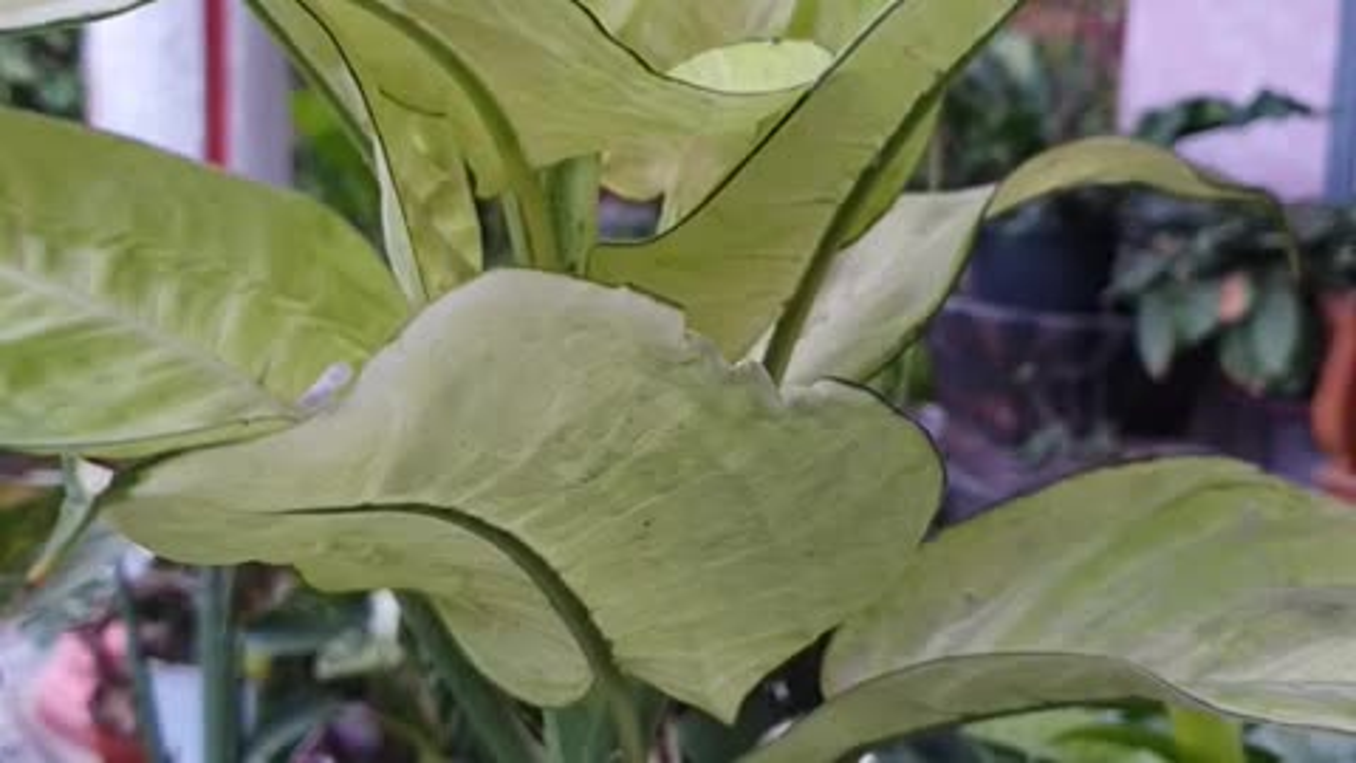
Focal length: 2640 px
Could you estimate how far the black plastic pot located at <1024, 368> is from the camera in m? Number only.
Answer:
4.366
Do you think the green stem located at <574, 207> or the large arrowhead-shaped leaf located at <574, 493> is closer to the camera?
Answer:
large arrowhead-shaped leaf
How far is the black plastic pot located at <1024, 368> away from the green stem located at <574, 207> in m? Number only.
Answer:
3.555
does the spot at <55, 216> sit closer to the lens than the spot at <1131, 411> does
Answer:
yes
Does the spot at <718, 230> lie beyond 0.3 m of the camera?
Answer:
yes
